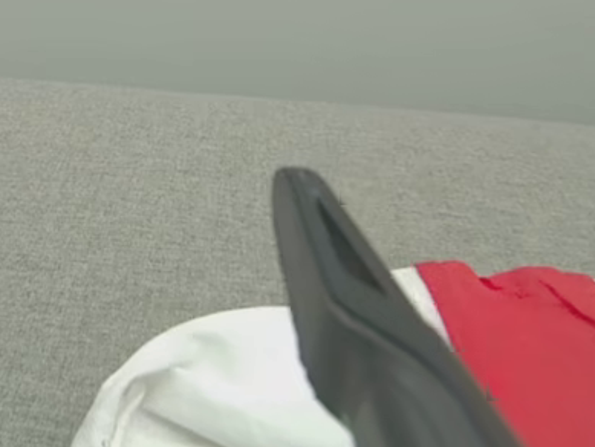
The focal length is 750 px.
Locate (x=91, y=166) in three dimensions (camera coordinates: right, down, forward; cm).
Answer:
(-8.8, -2.4, 31.6)

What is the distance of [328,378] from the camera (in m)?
0.09

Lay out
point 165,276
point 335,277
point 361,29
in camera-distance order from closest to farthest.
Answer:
point 335,277, point 165,276, point 361,29

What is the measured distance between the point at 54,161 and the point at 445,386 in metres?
0.27

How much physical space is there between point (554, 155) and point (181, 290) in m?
0.20

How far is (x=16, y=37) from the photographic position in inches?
24.22

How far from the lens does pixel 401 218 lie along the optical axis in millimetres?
316

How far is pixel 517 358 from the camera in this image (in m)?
0.24

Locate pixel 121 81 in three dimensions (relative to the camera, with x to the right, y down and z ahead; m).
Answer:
(-0.152, -0.125, 0.643)

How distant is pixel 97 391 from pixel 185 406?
32mm

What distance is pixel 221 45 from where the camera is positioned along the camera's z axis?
2.027 ft

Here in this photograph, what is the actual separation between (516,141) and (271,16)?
0.27m

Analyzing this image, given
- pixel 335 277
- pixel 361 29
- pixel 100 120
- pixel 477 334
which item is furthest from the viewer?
pixel 361 29

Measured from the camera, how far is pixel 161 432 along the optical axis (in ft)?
0.71

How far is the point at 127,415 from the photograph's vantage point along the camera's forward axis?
0.22m

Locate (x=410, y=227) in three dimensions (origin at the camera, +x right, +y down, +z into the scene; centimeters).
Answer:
(4.2, 0.1, 31.1)

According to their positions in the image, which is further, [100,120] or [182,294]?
[100,120]

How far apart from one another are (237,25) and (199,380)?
0.44m

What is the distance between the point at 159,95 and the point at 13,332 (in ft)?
0.63

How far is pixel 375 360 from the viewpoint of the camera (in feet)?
0.28

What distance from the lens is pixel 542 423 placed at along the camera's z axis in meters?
0.23

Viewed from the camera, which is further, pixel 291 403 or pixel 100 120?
pixel 100 120

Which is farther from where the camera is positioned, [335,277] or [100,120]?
[100,120]
